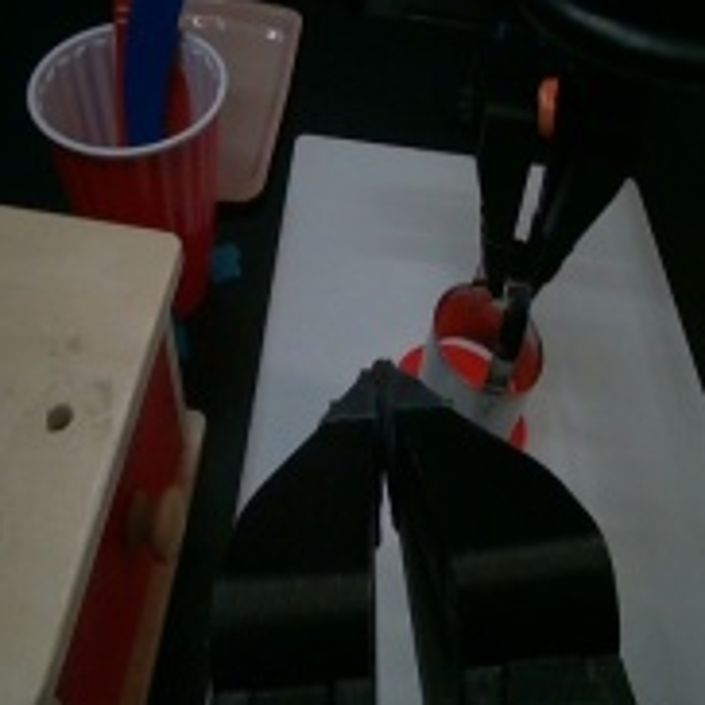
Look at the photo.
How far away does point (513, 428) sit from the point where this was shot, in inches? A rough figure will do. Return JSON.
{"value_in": 12}
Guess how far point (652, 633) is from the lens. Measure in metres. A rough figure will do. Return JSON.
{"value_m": 0.30}
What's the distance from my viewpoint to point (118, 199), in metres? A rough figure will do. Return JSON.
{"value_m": 0.30}
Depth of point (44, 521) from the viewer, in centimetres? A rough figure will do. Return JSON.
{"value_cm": 19}
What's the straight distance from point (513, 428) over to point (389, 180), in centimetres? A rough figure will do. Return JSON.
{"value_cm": 20}
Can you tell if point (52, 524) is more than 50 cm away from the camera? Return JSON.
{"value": false}
